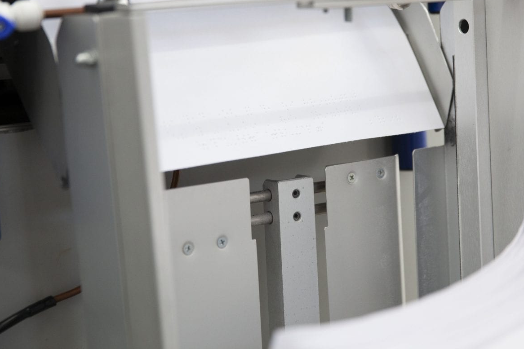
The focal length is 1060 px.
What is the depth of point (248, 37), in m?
0.73
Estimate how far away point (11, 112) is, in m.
0.78
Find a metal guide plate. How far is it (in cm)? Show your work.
Pixel: (362, 237)
Edge pixels: (361, 314), (365, 161)
Span in pixels = √((365 − 361)² + (314 − 161)²) = 153 px
True span ≈ 11.0 cm
Distance = focal length × true span ÷ span in pixels = 1060 × 11.0 ÷ 153 = 76.2 cm
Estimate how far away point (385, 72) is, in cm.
76.5
